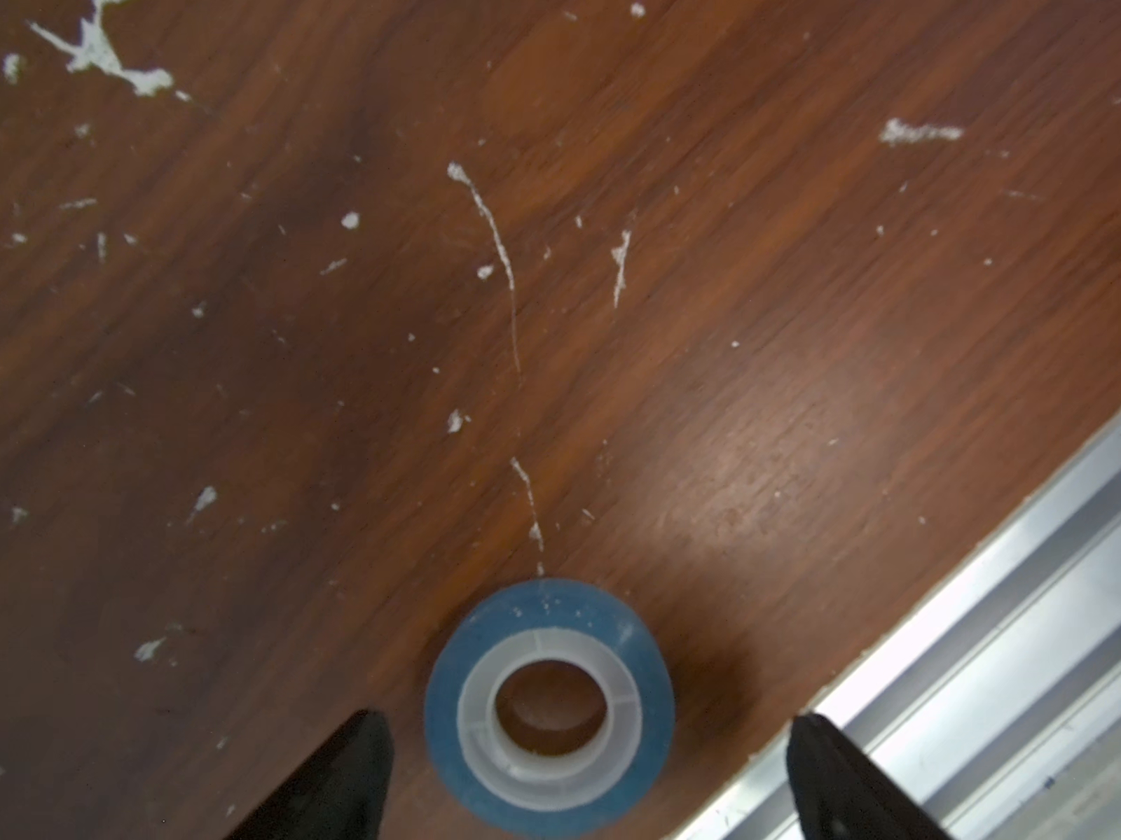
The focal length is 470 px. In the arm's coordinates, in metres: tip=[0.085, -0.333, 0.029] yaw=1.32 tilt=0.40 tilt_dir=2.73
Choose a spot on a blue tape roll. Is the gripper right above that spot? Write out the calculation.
Blue tape roll: pixel (548, 704)
Going straight down, the gripper lands at: (588, 682)
Gap right in the image ≈ -0.009 m
Gap up in the image ≈ -0.004 m
Image right, in the arm's axes = (cos(yaw), sin(yaw)) = (cos(1.32), sin(1.32)) = (0.248, 0.969)
Image up, in the arm's axes = (-sin(yaw), cos(yaw)) = (-0.969, 0.248)
Move = gap right × image right + gap up × image up = -0.009 × (0.248, 0.969) + (-0.004) × (-0.969, 0.248) = (0.002, -0.010) m
Goal = tip + move = (0.085, -0.333) + (0.002, -0.010) = (0.087, -0.343) m
Length of the move = √(0.002² + (-0.010)²) = 0.010 m
Lined up (within 0.02 m)? 0.010 < 0.02, so yes
